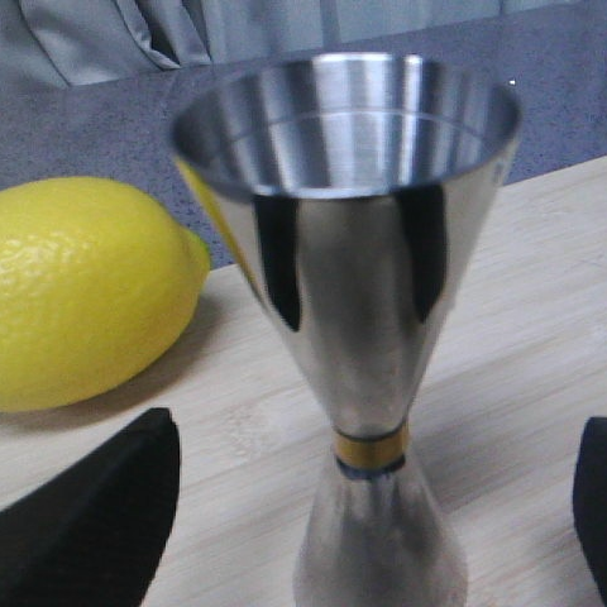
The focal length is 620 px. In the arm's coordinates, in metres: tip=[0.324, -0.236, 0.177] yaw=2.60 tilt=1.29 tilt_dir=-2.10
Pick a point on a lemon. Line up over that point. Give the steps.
Lemon: at (91, 277)
Spot straight below the gripper: (380, 455)
Gap right in the image ≈ -0.077 m
Gap up in the image ≈ 0.061 m
Image right, in the arm's axes = (cos(yaw), sin(yaw)) = (cos(2.60), sin(2.60)) = (-0.857, 0.516)
Image up, in the arm's axes = (-sin(yaw), cos(yaw)) = (-0.516, -0.857)
Move = gap right * image right + gap up * image up = -0.077 * (-0.857, 0.516) + 0.061 * (-0.516, -0.857) = (0.035, -0.092) m
New position = tip + move = (0.324, -0.236) + (0.035, -0.092) = (0.359, -0.328) m
Length of the move = sqrt(0.035^2 + (-0.092)^2) = 0.098 m
Lined up already (within 0.02 m)? 0.098 >= 0.02, so no
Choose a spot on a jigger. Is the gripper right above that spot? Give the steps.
Jigger: at (347, 171)
Spot straight below the gripper: (380, 455)
Gap right in the image ≈ -0.006 m
Gap up in the image ≈ 0.019 m
Image right, in the arm's axes = (cos(yaw), sin(yaw)) = (cos(2.60), sin(2.60)) = (-0.857, 0.516)
Image up, in the arm's axes = (-sin(yaw), cos(yaw)) = (-0.516, -0.857)
Move = gap right * image right + gap up * image up = -0.006 * (-0.857, 0.516) + 0.019 * (-0.516, -0.857) = (-0.005, -0.019) m
New position = tip + move = (0.324, -0.236) + (-0.005, -0.019) = (0.319, -0.255) m
Length of the move = sqrt((-0.005)^2 + (-0.019)^2) = 0.01965 m
Lined up (within 0.02 m)? 0.01965 < 0.02, so yes
